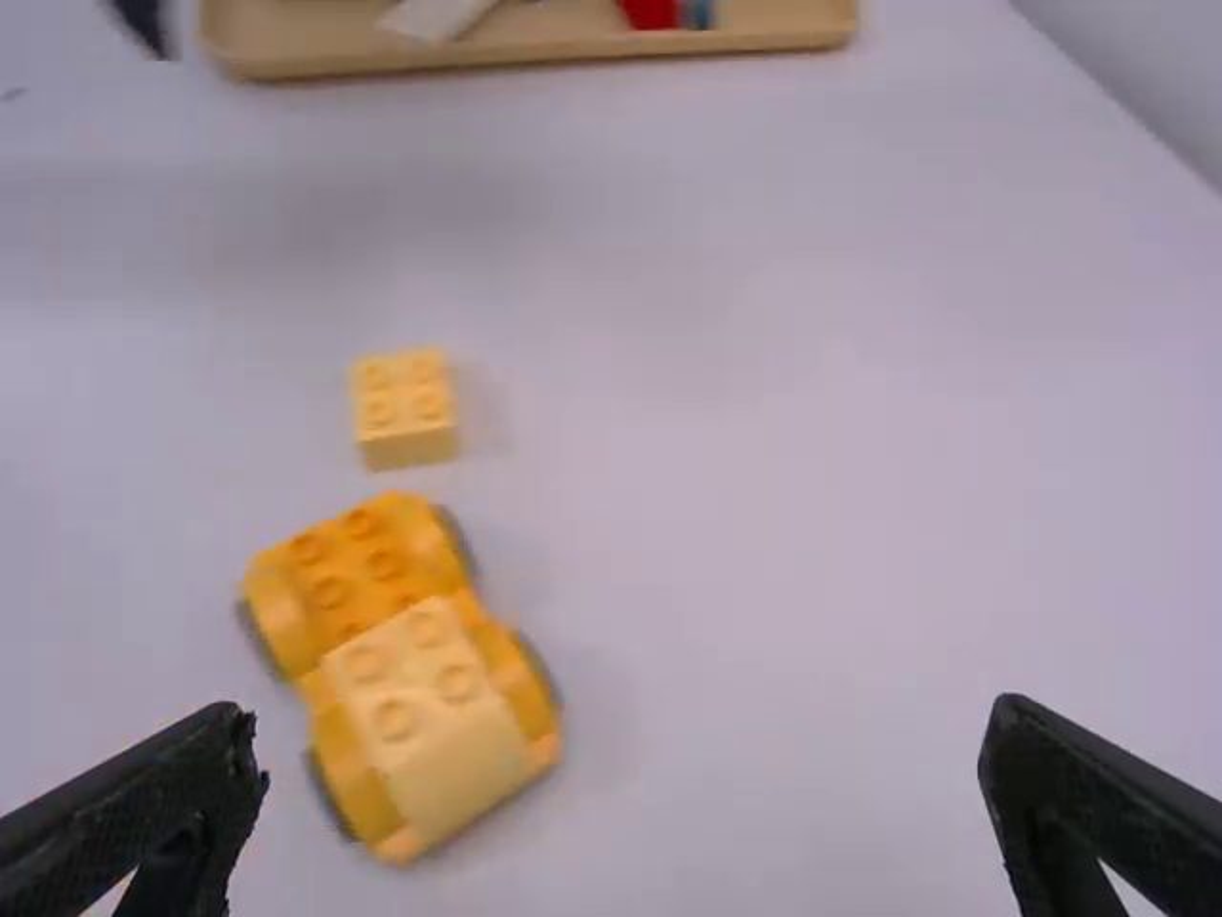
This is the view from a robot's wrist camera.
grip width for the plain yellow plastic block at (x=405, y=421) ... 3.2 cm.
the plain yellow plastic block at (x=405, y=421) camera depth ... 24.8 cm.
